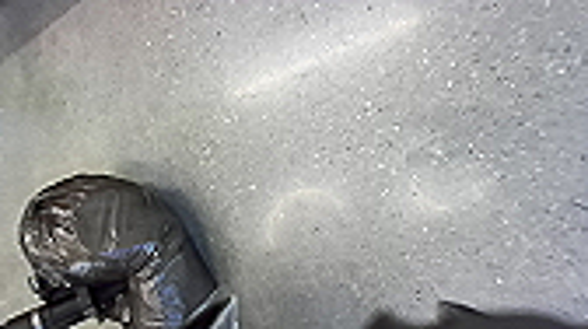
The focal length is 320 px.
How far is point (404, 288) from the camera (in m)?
0.445
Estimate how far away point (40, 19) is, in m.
0.818
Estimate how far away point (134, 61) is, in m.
0.655
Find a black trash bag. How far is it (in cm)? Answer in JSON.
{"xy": [106, 236], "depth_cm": 50.0}
